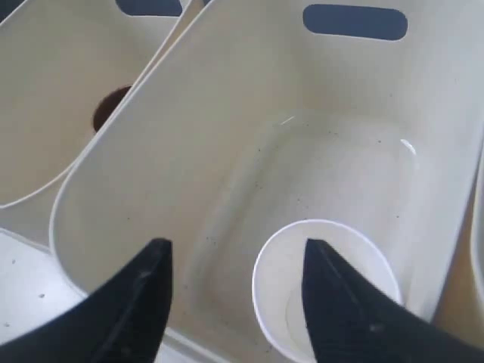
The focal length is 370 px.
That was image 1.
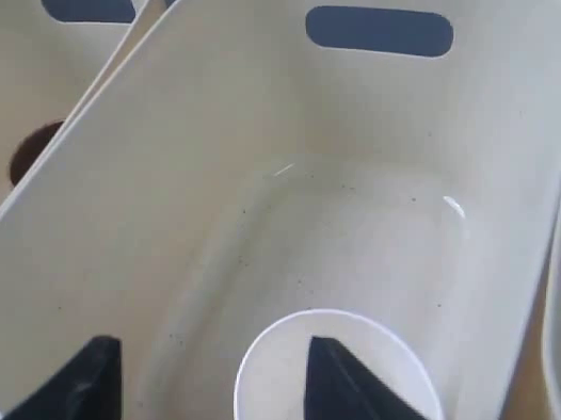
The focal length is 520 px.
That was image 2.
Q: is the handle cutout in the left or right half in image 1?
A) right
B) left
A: A)
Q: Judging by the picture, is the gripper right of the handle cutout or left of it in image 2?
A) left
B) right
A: A)
